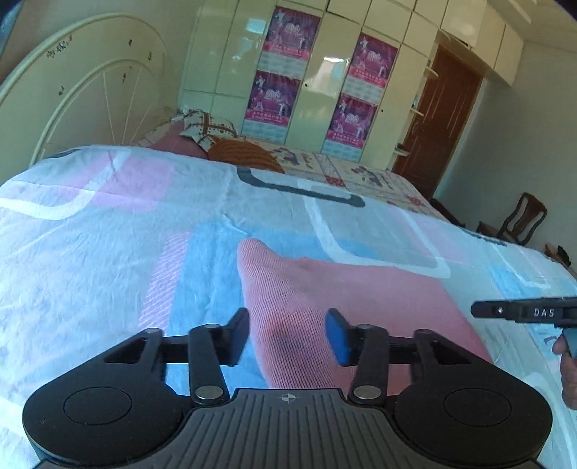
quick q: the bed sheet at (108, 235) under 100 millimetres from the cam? no
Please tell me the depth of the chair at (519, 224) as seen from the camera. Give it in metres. Around 2.097 metres.
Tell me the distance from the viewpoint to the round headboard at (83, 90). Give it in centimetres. That's 56.6 centimetres.
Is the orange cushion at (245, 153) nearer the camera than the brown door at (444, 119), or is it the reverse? The orange cushion, I think.
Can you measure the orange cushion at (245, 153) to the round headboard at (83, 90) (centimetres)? Close to 80.0 centimetres.
